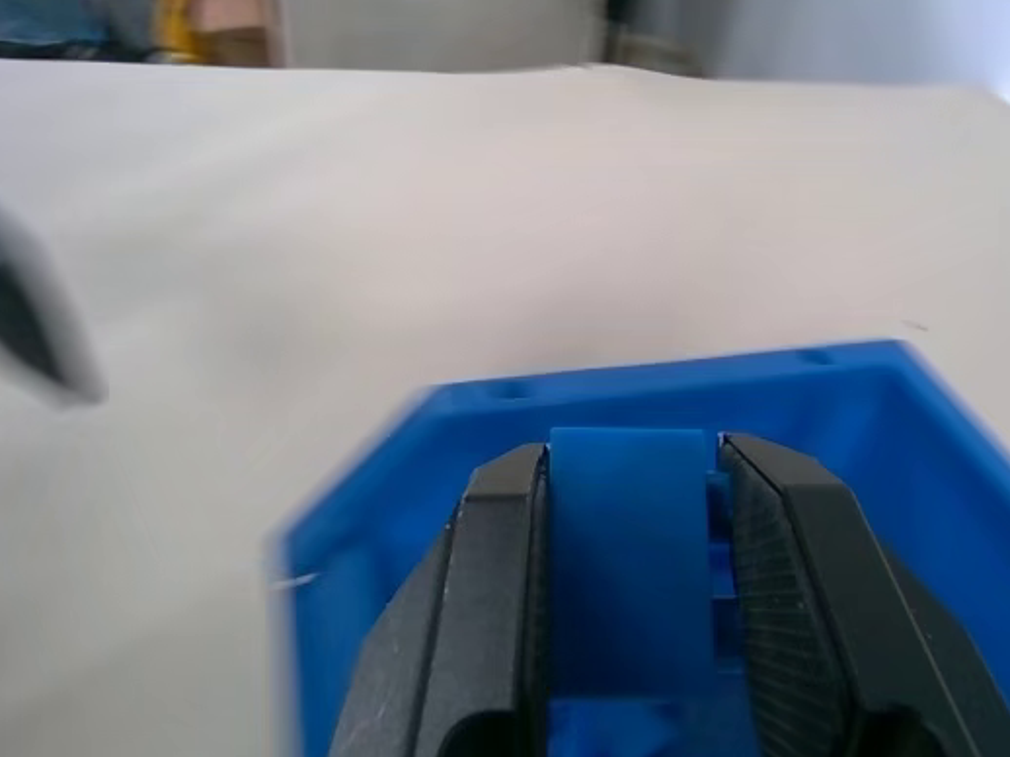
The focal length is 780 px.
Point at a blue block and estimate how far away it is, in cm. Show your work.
Position in the image: (628, 504)
Endpoints: (630, 430), (630, 695)
Apparent size = 695 − 430 = 265 px
True size ≈ 3.1 cm
Depth = focal length × true size ÷ apparent size = 780 × 3.1 ÷ 265 = 9.1 cm
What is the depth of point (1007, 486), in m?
0.190
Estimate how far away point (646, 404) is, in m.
0.192
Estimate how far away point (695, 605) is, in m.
0.089
